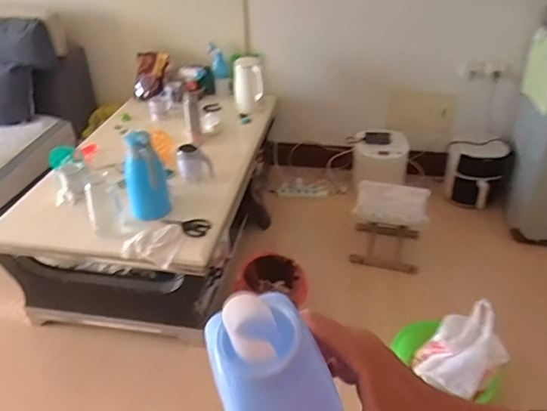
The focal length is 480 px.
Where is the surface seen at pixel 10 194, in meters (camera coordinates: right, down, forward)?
(-1.177, -0.049, 2.157)

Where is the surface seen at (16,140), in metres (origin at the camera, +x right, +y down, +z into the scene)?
(-1.235, -0.311, 2.315)

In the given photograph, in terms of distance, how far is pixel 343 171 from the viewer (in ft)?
8.632

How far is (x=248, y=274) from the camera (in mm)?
1715

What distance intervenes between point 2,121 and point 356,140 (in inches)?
70.36

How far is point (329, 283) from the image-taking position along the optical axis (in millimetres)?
2110

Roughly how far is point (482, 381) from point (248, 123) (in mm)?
1482

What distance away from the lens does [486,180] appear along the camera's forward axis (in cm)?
231.7

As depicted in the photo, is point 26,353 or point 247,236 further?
point 247,236

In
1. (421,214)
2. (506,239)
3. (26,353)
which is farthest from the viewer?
(506,239)

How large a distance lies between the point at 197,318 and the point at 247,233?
0.630m

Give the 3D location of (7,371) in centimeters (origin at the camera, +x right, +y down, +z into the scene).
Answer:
(-94.9, 59.2, 171.8)

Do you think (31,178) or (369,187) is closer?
(369,187)

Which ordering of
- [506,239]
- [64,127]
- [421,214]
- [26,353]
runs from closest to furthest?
1. [26,353]
2. [421,214]
3. [506,239]
4. [64,127]

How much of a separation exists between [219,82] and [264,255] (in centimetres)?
114.2

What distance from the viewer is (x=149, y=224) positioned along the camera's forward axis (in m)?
1.633

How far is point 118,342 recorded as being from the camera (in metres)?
1.760

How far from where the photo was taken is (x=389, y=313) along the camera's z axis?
2073 millimetres

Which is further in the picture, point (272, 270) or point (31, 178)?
point (31, 178)

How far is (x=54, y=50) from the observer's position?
2.418m

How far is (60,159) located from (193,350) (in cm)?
88.8

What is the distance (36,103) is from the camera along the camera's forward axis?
8.056 feet

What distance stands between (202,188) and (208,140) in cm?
34.5
